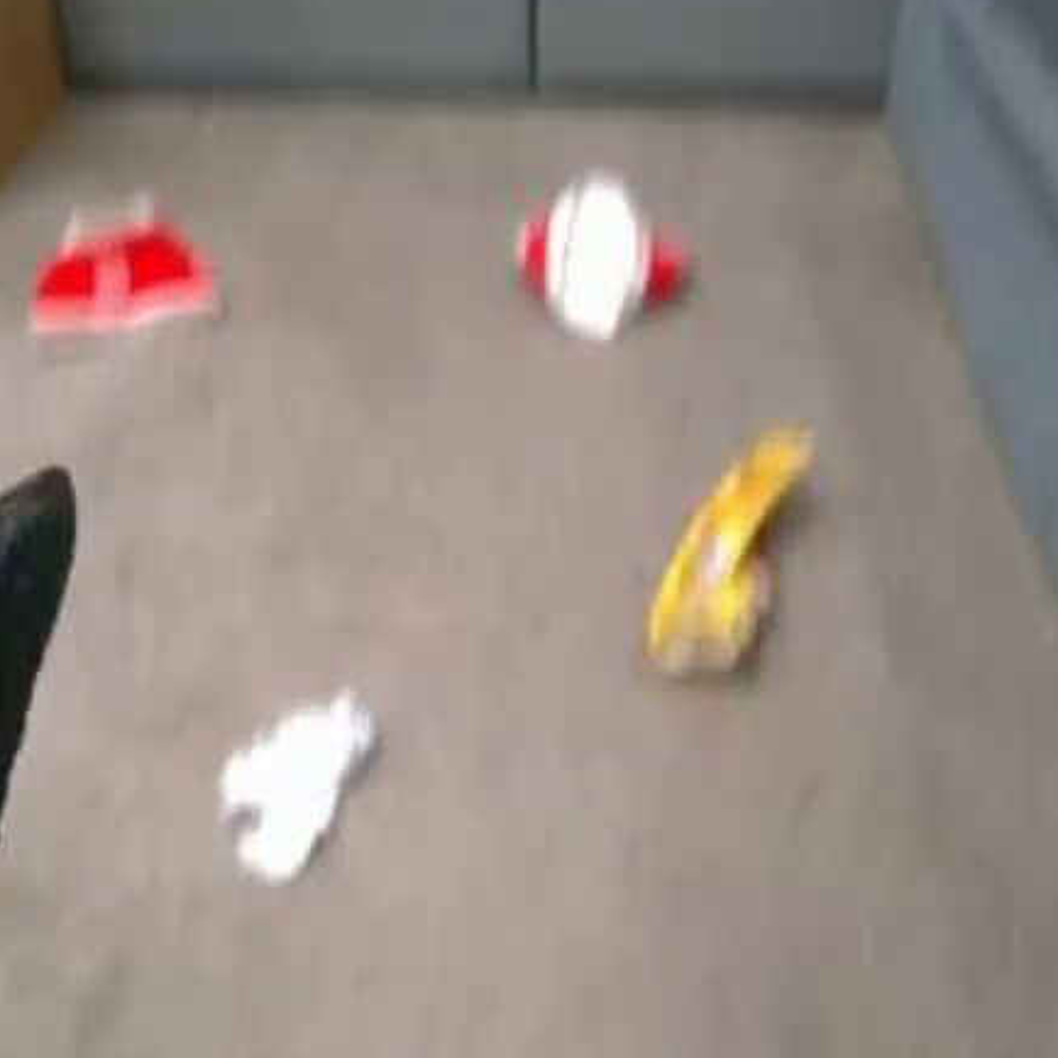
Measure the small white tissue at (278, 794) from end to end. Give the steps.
Physical size ≈ 10.5 cm
Edges: (238, 857), (344, 692)
Apparent size = √((344 − 238)² + (857 − 692)²) = 196 px
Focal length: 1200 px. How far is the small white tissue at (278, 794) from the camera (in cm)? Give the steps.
Depth = focal length × physical size ÷ apparent size = 1200 × 10.5 ÷ 196 = 64.3 cm
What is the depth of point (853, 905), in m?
0.598
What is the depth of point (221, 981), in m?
0.571
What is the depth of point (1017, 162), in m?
0.794
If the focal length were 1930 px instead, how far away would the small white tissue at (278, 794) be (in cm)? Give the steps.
Depth = focal length × physical size ÷ apparent size = 1930 × 10.5 ÷ 196 = 103.4 cm
